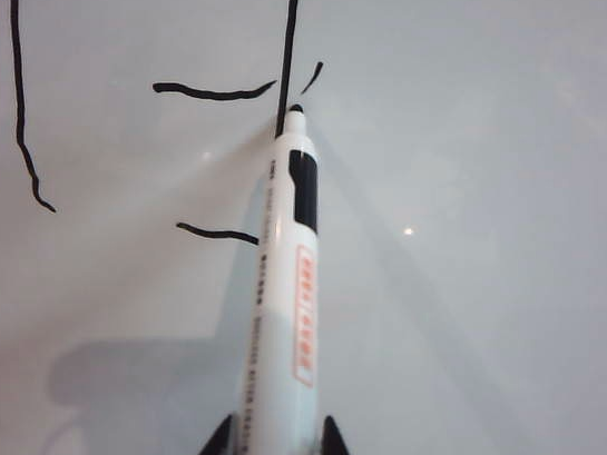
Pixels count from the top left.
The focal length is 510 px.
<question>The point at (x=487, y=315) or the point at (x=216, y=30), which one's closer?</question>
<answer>The point at (x=216, y=30) sits closer.</answer>
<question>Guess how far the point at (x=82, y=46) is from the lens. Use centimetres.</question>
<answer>The depth is 16.9 cm.</answer>
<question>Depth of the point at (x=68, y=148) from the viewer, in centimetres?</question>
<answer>Close to 18.7 cm.</answer>
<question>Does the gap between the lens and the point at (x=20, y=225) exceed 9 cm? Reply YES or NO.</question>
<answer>YES.</answer>
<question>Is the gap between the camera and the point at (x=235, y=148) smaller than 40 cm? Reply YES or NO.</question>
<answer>YES.</answer>
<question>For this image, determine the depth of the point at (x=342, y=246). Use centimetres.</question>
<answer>About 18.8 cm.</answer>
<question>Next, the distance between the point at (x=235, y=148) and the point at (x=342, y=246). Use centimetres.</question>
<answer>It comes to 5.2 cm.</answer>
